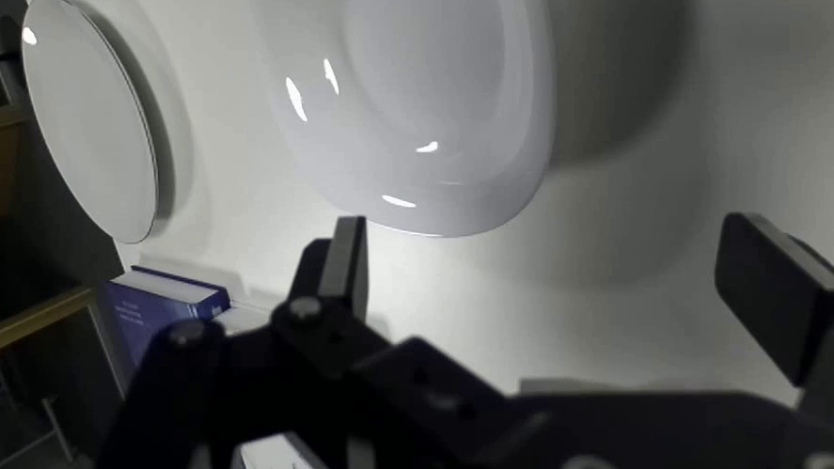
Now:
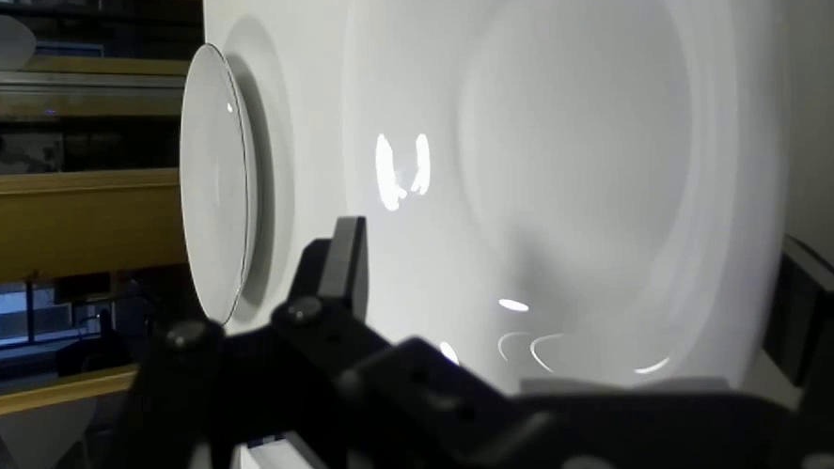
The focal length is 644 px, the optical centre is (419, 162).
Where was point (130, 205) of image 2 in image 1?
out of view
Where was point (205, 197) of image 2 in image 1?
[78, 140]
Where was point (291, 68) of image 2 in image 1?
[155, 9]
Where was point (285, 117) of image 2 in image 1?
[159, 53]
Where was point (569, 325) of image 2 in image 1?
[451, 154]
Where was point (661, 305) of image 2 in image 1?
[503, 128]
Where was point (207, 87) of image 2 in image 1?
[51, 37]
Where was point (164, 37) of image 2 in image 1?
out of view
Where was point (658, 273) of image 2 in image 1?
[498, 110]
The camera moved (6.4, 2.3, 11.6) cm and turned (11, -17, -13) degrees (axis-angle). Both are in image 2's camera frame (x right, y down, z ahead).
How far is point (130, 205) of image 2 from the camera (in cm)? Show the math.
Same point in image 1: out of view, so can't triangulate
Estimated depth ≈ 330.1 cm
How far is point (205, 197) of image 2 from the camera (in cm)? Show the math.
Same point in image 1: (78, 140)
Lens distortion: small
Corrected for the turn = (78, 140) rotated by (-11, 17, 13) degrees = (292, 211)
Shift in x = 292 - 205 = 87 px
Pixels from centre = 292 - 419 = -127 px
Depth = (focal length · move right - pixels from centre · move ahead) / shift = (644 · 6.4 - (-127) · 11.6) / 87 = (4121.6 - (-1473.2)) / 87 = 5594.8 / 87 = 64.3 cm
